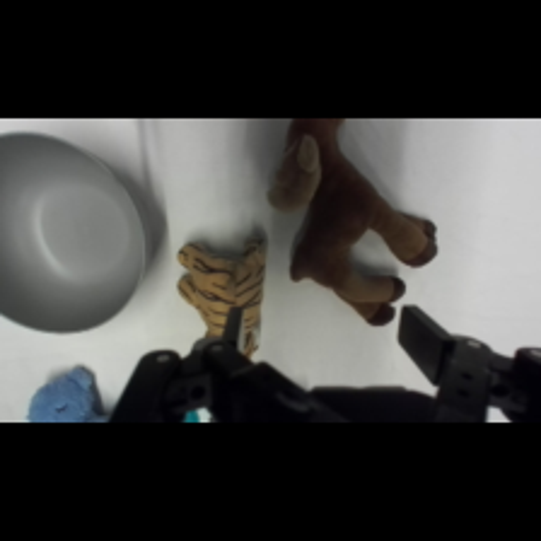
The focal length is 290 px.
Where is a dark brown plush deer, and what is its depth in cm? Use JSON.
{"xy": [344, 223], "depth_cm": 25.2}
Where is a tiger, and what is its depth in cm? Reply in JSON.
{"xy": [223, 288], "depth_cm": 25.4}
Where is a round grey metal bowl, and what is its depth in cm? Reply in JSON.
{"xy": [66, 230], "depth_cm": 30.7}
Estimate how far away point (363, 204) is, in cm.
24.4
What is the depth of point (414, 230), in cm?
25.8
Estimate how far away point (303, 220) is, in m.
0.302
